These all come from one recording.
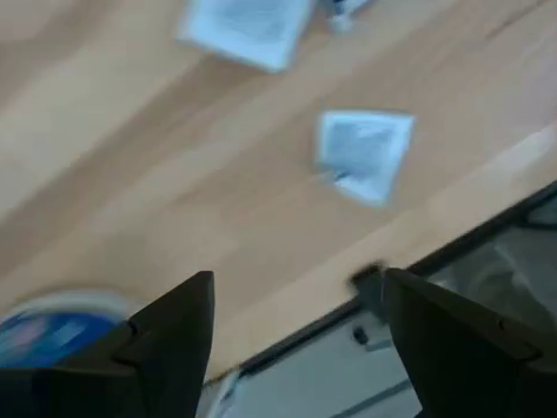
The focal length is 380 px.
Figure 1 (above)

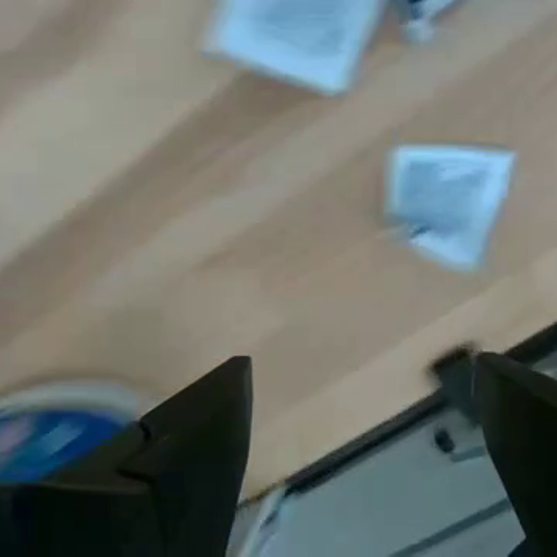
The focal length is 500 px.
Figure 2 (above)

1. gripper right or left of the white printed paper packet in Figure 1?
left
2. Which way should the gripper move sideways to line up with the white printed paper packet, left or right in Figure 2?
right
